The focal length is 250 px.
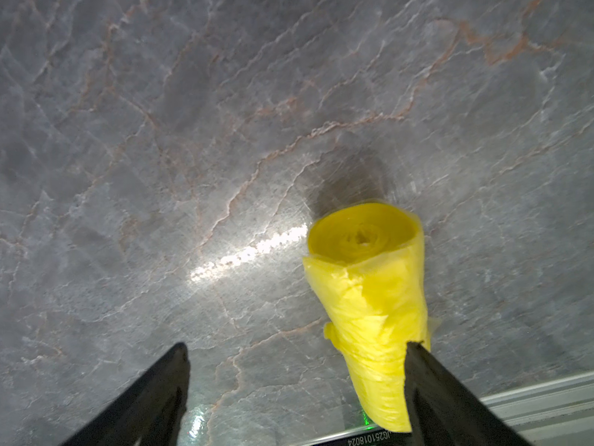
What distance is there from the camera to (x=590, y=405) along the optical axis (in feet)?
0.782

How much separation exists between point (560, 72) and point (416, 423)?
0.148 m

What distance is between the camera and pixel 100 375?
20.3 centimetres

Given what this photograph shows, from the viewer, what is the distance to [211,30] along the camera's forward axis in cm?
9.9

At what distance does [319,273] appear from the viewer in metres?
0.099

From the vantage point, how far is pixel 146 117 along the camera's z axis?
0.114m

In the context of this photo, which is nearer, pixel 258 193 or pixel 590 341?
pixel 258 193

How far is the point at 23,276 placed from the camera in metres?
0.155

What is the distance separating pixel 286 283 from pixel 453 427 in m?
0.105

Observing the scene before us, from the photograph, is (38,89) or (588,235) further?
(588,235)

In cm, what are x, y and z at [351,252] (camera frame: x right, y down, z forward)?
(2.2, 1.1, 10.1)

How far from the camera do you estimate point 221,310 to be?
0.560 ft

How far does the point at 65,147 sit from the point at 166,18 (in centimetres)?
7.7

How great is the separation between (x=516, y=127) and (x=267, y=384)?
0.231 metres

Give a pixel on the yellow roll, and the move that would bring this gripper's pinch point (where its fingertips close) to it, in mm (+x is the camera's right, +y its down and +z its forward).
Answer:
(380, 309), offset (34, -17, 4)

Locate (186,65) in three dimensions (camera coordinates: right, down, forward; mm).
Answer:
(-47, -63, 105)

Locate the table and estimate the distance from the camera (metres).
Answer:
(129, 154), 0.121 metres

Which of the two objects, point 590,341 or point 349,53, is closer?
point 349,53

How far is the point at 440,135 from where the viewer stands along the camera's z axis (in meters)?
0.121
